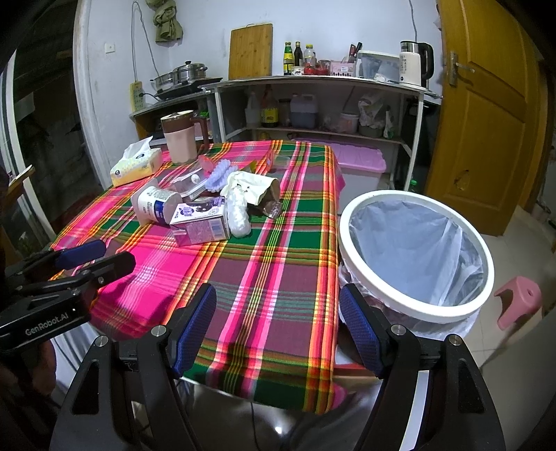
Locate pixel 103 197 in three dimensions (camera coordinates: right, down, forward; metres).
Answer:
(-0.452, -0.095, 0.418)

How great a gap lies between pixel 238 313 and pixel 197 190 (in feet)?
0.686

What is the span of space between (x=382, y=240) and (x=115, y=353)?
0.391 m

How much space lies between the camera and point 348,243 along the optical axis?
23.5 cm

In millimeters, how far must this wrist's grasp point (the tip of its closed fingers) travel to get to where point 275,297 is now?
71

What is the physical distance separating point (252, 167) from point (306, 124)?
0.996 m

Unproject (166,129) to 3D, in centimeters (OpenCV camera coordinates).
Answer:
(-27.5, -26.1, 44.0)

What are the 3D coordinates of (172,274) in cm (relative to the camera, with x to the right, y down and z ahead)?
(-11.9, 4.7, 22.2)

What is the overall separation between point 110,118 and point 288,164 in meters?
1.386

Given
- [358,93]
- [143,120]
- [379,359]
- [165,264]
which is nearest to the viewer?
[379,359]

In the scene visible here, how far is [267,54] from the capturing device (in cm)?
100.7

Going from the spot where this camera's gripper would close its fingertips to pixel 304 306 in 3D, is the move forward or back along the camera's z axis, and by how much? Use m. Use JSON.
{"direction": "forward", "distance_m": 0.058}

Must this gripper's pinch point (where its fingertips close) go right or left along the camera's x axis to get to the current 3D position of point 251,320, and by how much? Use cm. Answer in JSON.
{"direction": "left", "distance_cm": 2.4}

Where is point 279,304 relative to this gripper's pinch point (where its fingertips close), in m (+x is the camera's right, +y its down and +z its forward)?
(0.002, 0.029, 0.061)

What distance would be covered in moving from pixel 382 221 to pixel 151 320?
1.199ft

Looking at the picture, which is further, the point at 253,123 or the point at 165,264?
the point at 253,123

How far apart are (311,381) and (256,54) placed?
61.22 inches

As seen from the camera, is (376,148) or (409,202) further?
(376,148)

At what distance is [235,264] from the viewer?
232 mm

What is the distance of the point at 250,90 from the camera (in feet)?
3.665

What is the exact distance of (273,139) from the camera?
135.3 centimetres

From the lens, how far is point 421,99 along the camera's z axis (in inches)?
24.46

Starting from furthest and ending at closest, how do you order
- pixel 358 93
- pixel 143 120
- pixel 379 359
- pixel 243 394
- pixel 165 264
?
pixel 143 120, pixel 358 93, pixel 165 264, pixel 243 394, pixel 379 359

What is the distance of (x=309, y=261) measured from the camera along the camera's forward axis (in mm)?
228

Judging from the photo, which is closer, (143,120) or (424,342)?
(424,342)

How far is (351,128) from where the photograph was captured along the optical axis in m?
1.079

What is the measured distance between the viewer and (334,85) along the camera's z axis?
1.065 metres
